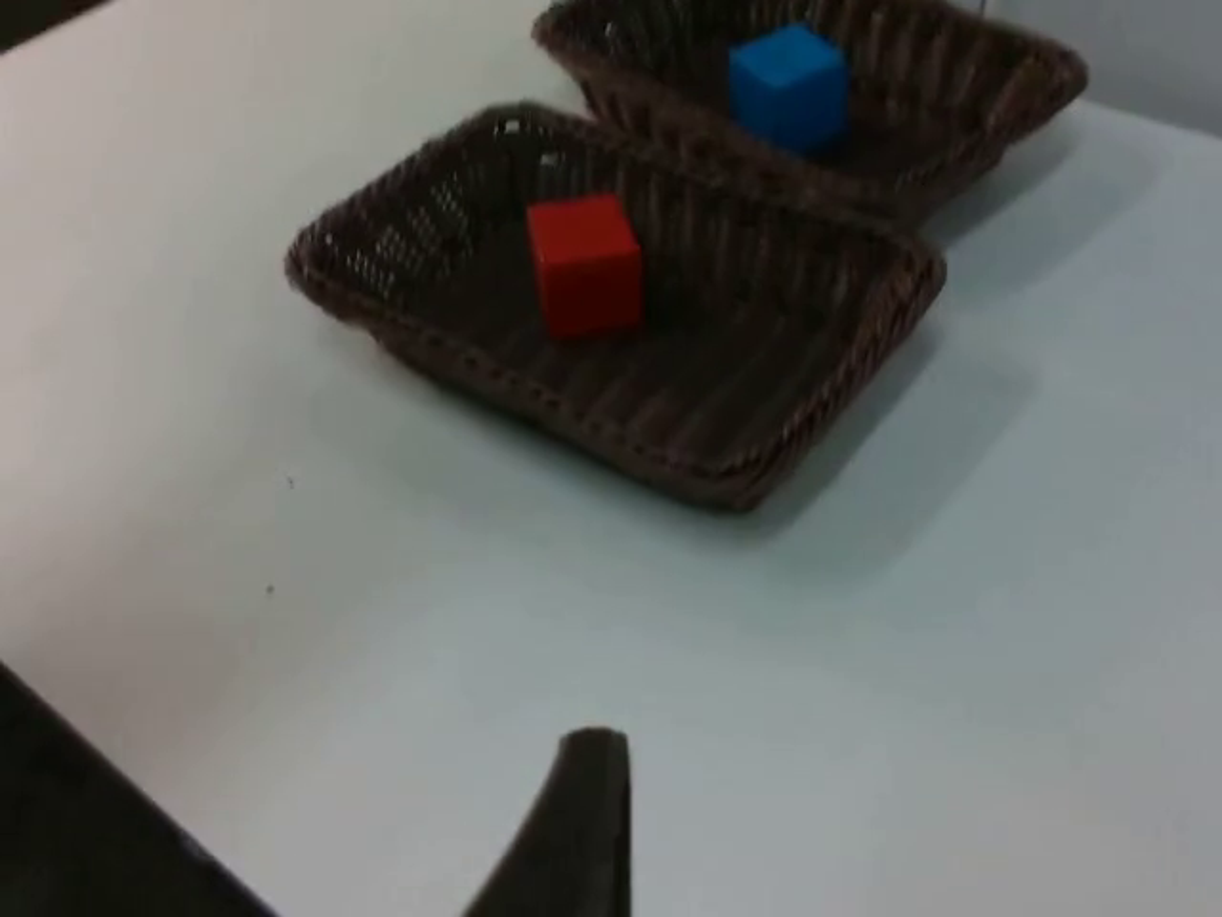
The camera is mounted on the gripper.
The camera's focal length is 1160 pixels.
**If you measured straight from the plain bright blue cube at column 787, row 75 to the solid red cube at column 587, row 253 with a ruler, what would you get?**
18.3 cm.

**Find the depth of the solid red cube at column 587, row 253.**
56.6 cm.

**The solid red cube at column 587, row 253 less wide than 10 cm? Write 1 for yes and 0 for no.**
1

